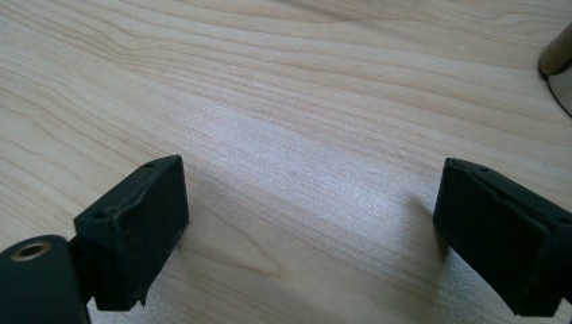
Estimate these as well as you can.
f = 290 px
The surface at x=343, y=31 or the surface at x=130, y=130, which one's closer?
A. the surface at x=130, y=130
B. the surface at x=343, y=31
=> A
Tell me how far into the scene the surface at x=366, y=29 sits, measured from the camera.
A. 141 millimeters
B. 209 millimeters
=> A
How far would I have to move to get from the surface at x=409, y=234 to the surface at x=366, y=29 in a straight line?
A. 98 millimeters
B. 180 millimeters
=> A
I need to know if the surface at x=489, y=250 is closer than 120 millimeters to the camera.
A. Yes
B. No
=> A
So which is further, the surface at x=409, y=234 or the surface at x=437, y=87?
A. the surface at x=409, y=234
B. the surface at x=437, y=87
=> B
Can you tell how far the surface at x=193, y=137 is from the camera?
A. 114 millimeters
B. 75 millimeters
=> A
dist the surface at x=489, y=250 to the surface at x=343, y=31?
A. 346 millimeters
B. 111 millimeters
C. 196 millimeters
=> B
